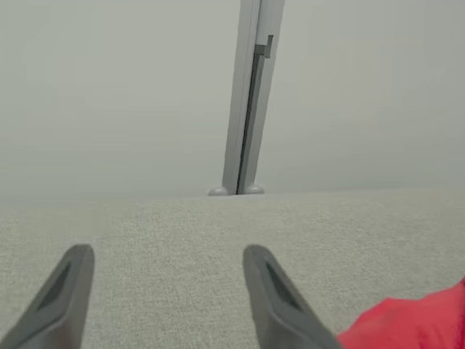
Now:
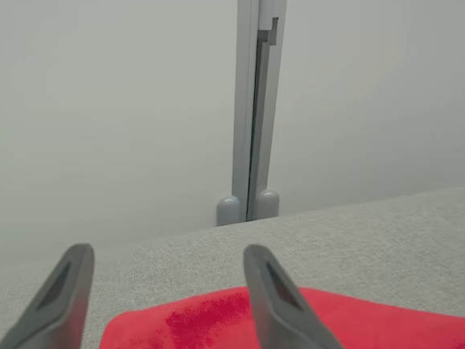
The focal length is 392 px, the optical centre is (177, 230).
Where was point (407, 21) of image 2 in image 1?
[387, 49]
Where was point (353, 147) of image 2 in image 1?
[334, 155]
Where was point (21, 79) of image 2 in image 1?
[50, 64]
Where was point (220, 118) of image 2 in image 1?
[216, 116]
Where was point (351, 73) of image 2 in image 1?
[334, 89]
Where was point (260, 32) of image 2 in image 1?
[257, 46]
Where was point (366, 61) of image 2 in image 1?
[348, 80]
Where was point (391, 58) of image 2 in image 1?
[370, 80]
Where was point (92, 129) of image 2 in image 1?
[105, 114]
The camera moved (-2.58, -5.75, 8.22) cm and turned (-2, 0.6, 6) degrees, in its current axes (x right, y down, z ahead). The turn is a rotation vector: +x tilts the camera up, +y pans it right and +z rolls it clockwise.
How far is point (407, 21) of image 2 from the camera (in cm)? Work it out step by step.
Match in image 1: (387, 49)
Lens distortion: too large to triangulate
Estimated depth ≈ 56.3 cm
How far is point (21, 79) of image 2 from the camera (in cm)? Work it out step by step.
Match in image 1: (50, 64)
Lens distortion: small
With the camera's turn undone = (50, 64) rotated by (2, -0.6, -6) degrees = (26, 62)
Disparity in y = 62 - 79 = -17 px
Pixels from centre = 62 - 230 = -168 px
Depth = (focal length * move down - pixels from centre * move ahead) / disparity = (392 * (-5.75) - (-168) * 8.22) / (-17) = (-2254 - (-1380.96)) / (-17) = -873.04 / (-17) = 51.4 cm
